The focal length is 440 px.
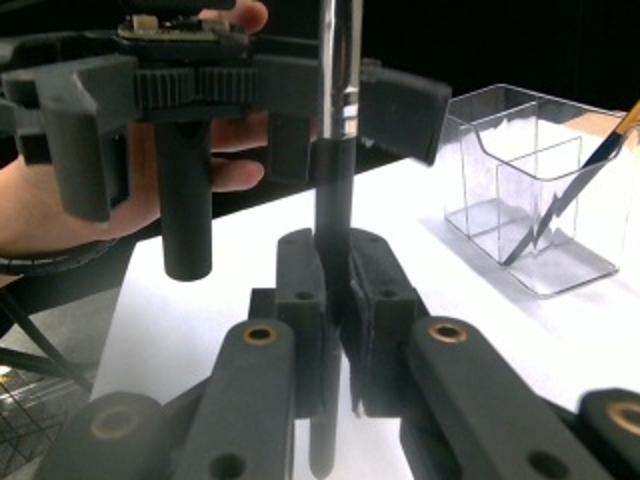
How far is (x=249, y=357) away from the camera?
64 millimetres

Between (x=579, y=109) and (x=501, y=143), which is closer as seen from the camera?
(x=579, y=109)

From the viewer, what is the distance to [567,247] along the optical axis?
27.3cm

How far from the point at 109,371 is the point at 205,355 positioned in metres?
0.079

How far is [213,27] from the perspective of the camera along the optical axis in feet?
0.579

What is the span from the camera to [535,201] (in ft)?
0.828

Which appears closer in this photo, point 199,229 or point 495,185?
point 199,229

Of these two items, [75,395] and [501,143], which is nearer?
[501,143]

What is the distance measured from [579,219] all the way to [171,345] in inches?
11.44

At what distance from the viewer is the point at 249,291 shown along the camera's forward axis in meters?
0.367

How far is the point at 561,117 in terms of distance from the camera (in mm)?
290

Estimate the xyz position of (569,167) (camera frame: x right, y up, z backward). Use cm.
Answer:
(15.9, 4.7, -28.9)

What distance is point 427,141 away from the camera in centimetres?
14.8

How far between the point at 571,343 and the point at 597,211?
7.7 centimetres

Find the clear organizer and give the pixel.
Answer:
(533, 189)

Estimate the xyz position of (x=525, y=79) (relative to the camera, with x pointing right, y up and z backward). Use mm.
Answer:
(412, 325, -901)

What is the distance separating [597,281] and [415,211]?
16.0cm

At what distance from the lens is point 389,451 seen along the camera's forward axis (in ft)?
0.732
